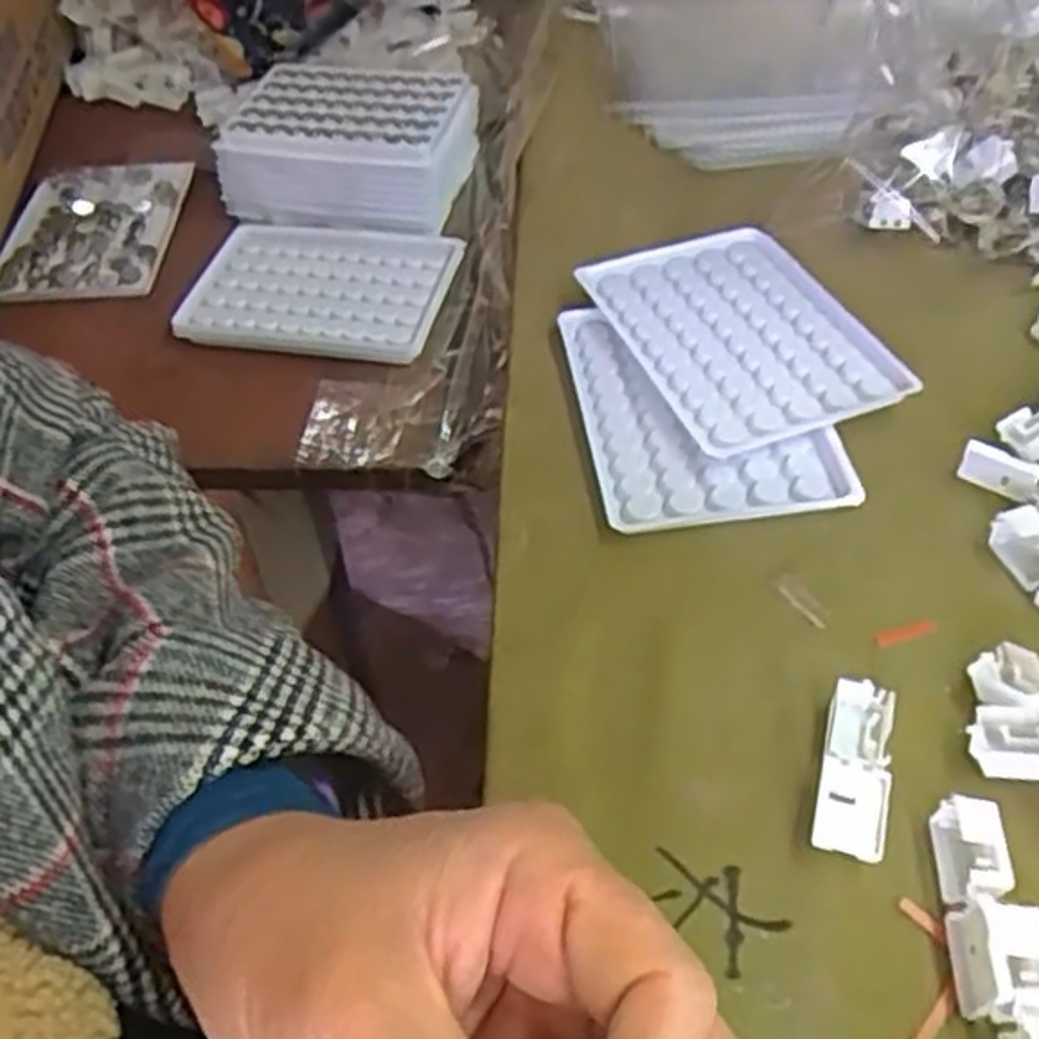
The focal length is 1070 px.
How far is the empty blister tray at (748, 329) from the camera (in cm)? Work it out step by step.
Edges: (576, 272), (920, 390)
Actual size ≈ 15.4 cm
Apparent size = √((920 − 576)² + (390 − 272)²) = 364 px
Distance from the camera = focal length × actual size / apparent size = 1070 × 15.4 / 364 = 45.3 cm
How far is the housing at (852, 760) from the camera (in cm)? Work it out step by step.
Edges: (868, 679), (845, 855)
Actual size ≈ 5.3 cm
Apparent size = √((868 − 845)² + (855 − 679)²) = 177 px
Distance from the camera = focal length × actual size / apparent size = 1070 × 5.3 / 177 = 32.0 cm
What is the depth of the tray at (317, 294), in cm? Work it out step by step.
Edges: (195, 282), (441, 307)
Actual size ≈ 12.9 cm
Apparent size = √((441 − 195)² + (307 − 282)²) = 247 px
Distance from the camera = focal length × actual size / apparent size = 1070 × 12.9 / 247 = 55.9 cm
